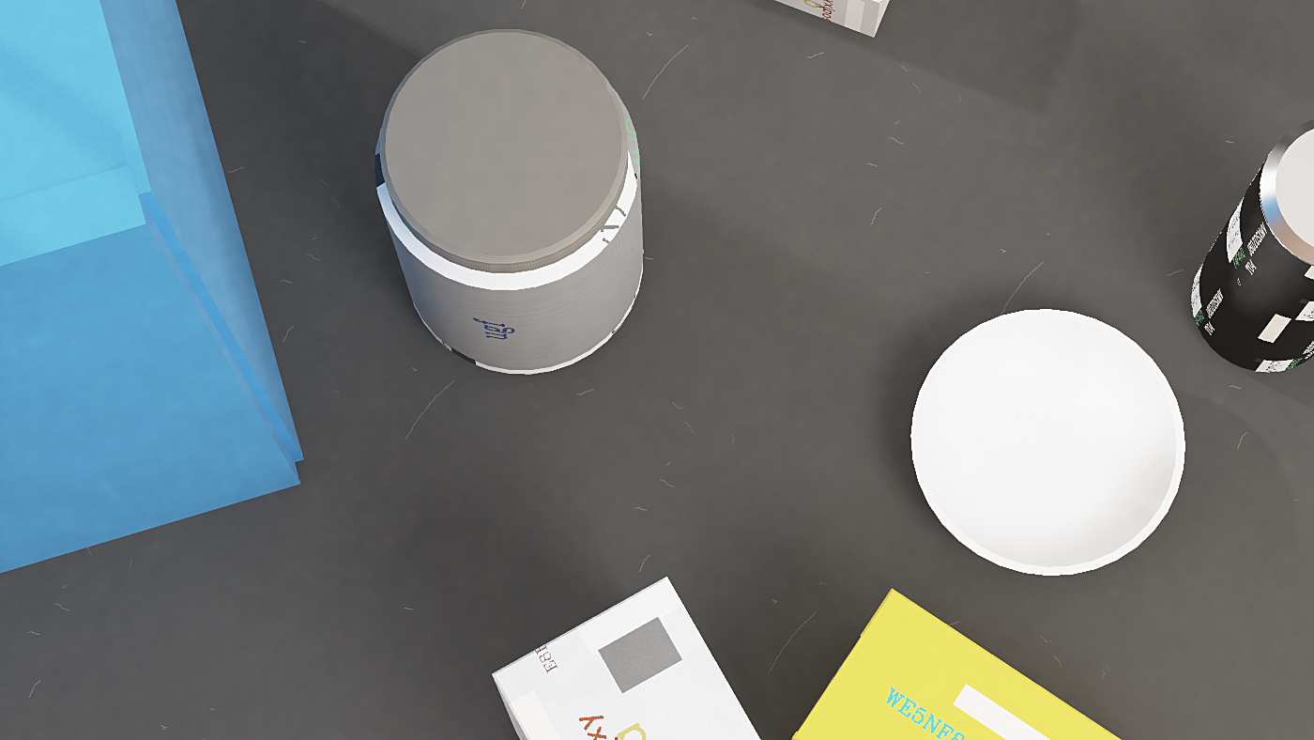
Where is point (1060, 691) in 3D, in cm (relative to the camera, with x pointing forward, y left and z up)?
(99.4, -14.3, -11.4)

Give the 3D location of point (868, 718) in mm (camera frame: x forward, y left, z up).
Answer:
(912, -69, -114)

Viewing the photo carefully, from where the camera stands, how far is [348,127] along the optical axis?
3.448ft

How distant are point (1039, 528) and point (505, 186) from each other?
241 millimetres

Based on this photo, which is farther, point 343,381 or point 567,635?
point 343,381

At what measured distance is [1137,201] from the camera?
1041 mm

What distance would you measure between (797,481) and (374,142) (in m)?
0.204

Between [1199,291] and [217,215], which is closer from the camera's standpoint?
[217,215]

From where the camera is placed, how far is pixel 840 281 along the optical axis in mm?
1034

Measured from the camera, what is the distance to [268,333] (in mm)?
1031

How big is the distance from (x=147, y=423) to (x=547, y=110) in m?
0.163

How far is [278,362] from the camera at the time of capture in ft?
3.372

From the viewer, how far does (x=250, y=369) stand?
35.23 inches

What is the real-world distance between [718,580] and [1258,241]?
0.228 meters

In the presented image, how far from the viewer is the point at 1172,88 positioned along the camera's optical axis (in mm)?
1053

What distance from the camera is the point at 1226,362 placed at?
1.025 meters

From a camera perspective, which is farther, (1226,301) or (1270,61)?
(1270,61)
